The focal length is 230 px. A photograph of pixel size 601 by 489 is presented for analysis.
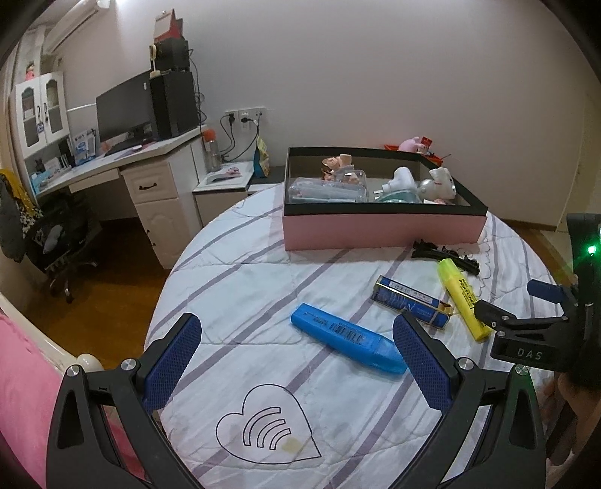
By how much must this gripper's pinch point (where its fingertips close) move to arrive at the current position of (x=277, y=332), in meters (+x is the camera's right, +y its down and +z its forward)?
(-0.014, 0.035, 0.052)

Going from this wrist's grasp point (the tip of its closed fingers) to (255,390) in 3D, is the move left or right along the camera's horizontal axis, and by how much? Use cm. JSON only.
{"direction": "left", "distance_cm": 2.7}

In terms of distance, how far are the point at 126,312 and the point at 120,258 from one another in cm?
58.3

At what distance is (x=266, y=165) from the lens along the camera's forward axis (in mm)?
1279

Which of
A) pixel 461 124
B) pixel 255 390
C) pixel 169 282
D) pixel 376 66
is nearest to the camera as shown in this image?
pixel 255 390

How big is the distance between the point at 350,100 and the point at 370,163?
3.337ft

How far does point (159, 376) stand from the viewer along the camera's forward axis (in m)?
0.064

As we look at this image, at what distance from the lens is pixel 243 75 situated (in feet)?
3.455

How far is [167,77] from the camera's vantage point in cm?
77.6

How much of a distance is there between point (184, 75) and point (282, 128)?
2.241 feet

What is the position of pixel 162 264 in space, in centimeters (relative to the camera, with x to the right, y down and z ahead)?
(-80.9, 10.0, 124.8)

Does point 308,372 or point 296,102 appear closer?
point 308,372

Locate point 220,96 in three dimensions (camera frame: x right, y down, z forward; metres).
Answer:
(-0.450, -0.912, 1.132)

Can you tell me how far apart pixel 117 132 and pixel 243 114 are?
0.881 meters

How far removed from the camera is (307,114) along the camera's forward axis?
1.210 meters

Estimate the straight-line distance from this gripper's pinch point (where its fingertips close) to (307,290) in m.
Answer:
0.089

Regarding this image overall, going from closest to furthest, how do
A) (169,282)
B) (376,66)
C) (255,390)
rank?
1. (255,390)
2. (169,282)
3. (376,66)

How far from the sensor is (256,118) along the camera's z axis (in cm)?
122.4

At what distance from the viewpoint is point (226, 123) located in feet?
4.045

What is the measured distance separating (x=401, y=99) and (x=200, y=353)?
1548 millimetres

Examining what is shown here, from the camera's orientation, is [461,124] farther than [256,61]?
Yes

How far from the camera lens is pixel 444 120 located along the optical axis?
1.135m

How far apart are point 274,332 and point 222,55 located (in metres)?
1.486

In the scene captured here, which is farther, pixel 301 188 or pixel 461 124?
pixel 461 124

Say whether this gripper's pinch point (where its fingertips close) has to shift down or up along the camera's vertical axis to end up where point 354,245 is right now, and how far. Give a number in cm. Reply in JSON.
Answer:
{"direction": "up", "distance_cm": 3.8}

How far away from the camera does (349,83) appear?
1073 millimetres

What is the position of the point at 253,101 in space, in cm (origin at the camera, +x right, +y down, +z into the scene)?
(-24.5, -86.3, 116.3)
